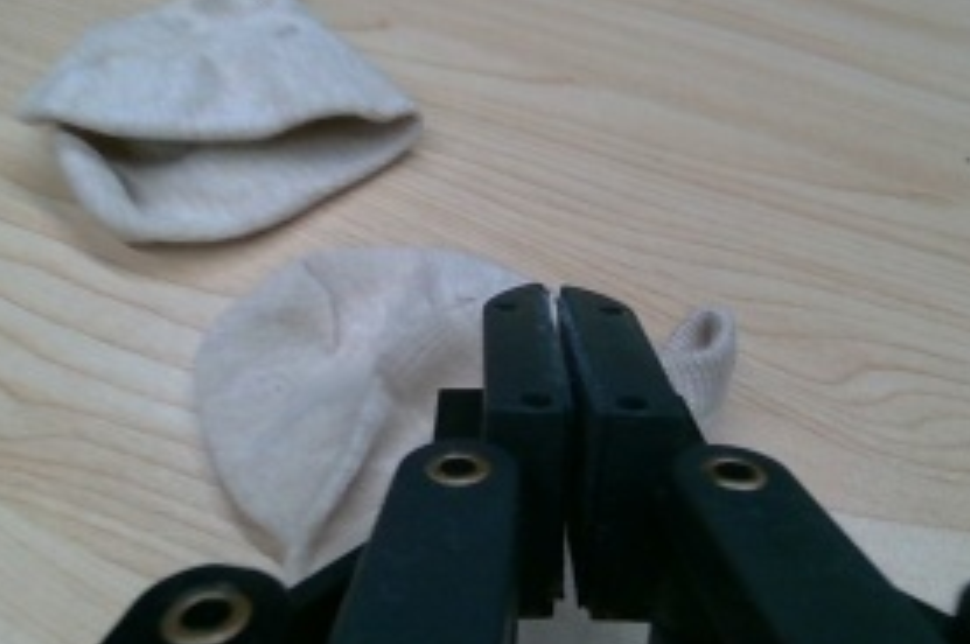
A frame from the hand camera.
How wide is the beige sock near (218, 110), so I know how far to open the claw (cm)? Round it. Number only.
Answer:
8
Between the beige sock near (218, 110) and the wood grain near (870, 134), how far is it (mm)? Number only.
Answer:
189
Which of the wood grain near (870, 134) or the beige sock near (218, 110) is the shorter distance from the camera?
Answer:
beige sock
